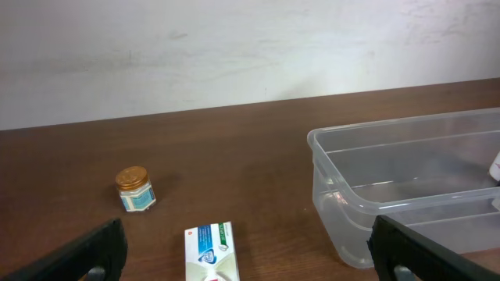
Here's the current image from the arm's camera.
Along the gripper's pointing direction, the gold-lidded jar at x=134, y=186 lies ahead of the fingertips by 18.3 centimetres.
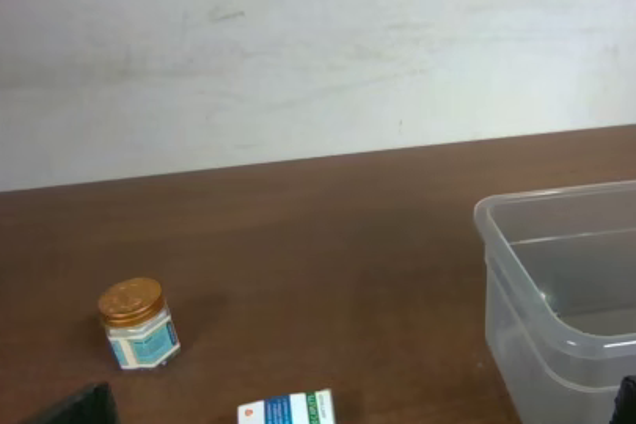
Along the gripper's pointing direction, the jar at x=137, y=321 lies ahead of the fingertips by 18.8 centimetres.
